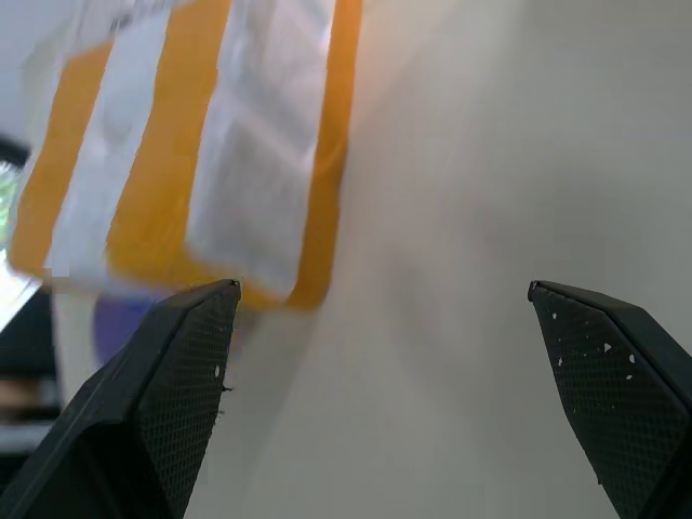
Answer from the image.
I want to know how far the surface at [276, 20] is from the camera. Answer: 220mm
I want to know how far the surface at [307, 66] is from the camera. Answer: 243mm
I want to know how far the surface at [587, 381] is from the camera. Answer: 79mm
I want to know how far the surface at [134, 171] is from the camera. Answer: 204mm
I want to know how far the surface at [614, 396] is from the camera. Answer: 70mm
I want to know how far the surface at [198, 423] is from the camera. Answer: 74mm
